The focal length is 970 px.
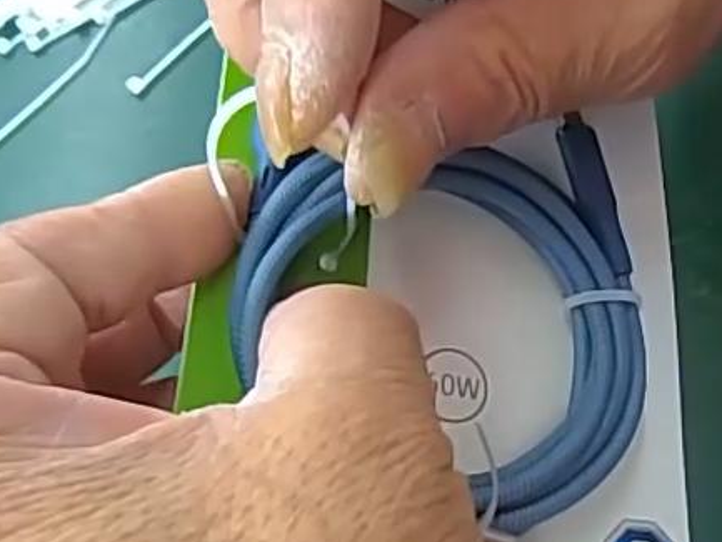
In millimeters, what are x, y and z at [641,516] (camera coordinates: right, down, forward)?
(55, 48, 182)

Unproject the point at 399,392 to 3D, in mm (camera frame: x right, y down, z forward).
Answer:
(5, 16, 125)

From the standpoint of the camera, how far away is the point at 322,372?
0.415 feet

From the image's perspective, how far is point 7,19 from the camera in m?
0.357

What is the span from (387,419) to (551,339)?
83 millimetres

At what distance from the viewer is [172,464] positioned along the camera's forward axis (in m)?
0.116

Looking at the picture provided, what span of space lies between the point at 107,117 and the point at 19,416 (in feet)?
0.765

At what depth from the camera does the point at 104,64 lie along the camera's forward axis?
0.348 meters

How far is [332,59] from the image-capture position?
0.135 meters

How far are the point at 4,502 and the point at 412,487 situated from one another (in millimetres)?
44

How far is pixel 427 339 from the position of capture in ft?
0.622

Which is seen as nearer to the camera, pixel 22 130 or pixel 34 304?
pixel 34 304

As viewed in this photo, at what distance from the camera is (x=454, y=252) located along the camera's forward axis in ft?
0.646

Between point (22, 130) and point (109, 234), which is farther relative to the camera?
point (22, 130)

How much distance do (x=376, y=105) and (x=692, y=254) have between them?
160mm

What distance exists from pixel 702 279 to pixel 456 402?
0.428ft

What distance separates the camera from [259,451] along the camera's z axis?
4.52 inches

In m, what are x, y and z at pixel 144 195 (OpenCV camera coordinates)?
(-0.033, -0.011, 0.158)

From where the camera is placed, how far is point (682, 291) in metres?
0.278

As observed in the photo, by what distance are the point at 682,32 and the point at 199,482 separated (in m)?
0.114
